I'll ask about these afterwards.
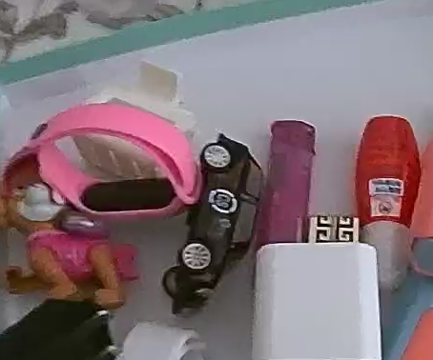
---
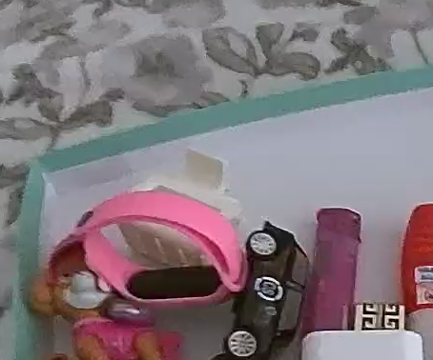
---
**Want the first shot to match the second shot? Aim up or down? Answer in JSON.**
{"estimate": "up"}

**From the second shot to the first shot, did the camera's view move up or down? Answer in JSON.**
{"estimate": "down"}

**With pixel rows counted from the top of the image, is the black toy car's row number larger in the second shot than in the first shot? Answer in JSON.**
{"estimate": "yes"}

